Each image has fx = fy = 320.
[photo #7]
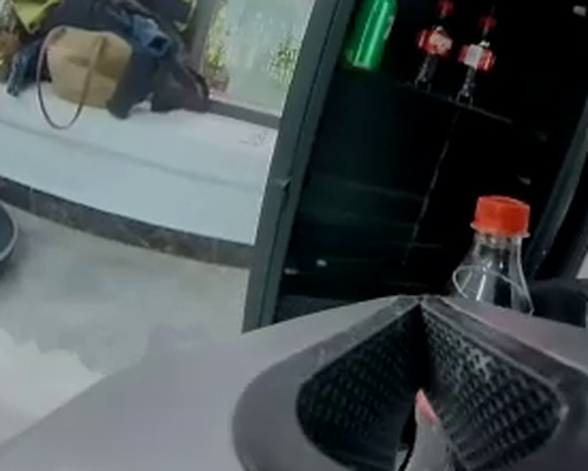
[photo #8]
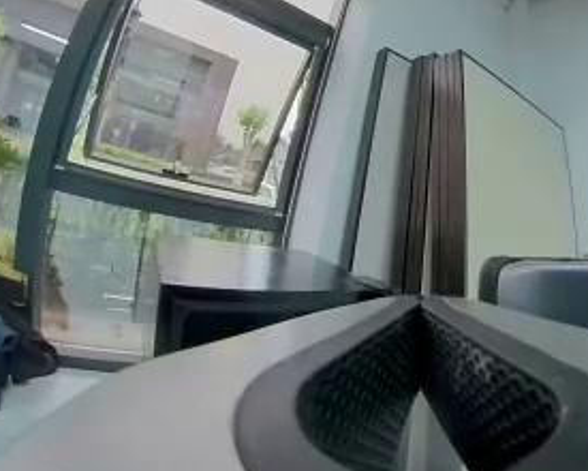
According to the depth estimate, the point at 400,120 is 109.4 cm from the camera.
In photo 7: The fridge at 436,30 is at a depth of 39.6 cm.
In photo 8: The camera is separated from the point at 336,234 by 115.3 cm.
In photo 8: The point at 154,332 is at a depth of 47.1 cm.
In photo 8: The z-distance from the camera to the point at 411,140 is 103.9 cm.
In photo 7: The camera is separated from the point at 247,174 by 92.8 cm.
